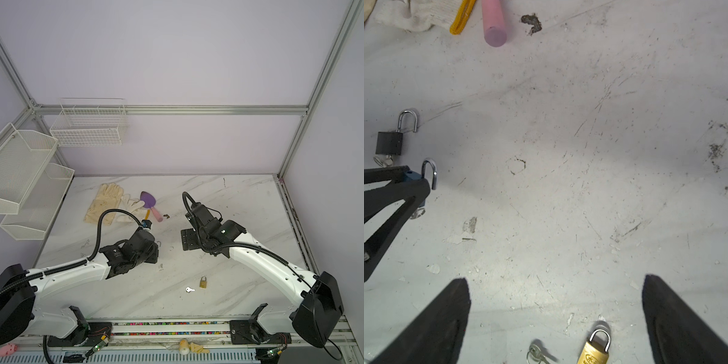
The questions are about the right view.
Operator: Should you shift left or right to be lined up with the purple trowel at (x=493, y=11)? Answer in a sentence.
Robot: To bring the tool in line with the purple trowel at (x=493, y=11), nudge it left.
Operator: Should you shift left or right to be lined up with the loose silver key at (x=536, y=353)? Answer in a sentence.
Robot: To bring the tool in line with the loose silver key at (x=536, y=353), nudge it left.
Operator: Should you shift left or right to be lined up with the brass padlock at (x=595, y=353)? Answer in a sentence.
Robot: To bring the tool in line with the brass padlock at (x=595, y=353), nudge it right.
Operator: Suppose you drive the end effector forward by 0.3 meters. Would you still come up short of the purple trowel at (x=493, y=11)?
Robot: No
